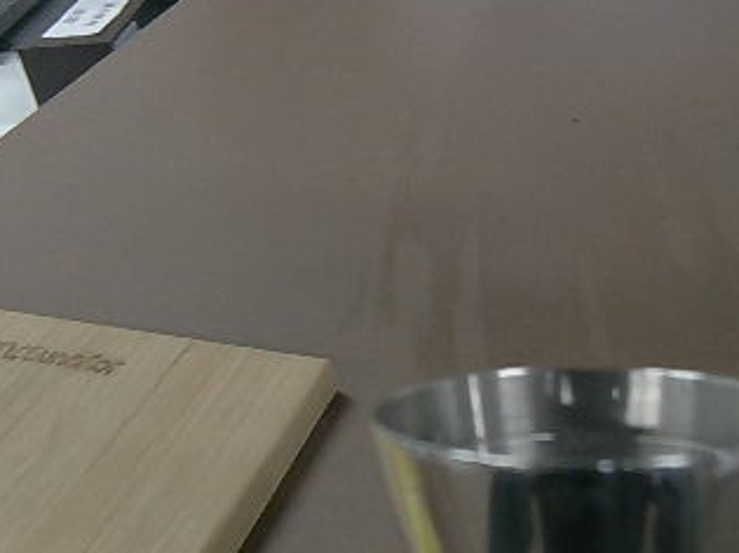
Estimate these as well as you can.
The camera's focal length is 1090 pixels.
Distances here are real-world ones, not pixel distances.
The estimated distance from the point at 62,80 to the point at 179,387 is 0.521 m.
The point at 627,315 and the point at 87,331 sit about 0.229 m from each other.
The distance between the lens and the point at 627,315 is 0.453 m.
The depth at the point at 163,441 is 0.419 m.
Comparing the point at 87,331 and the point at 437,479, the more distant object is the point at 87,331.
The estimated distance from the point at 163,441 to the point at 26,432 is 0.056 m.
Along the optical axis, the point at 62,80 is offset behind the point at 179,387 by 0.451 m.
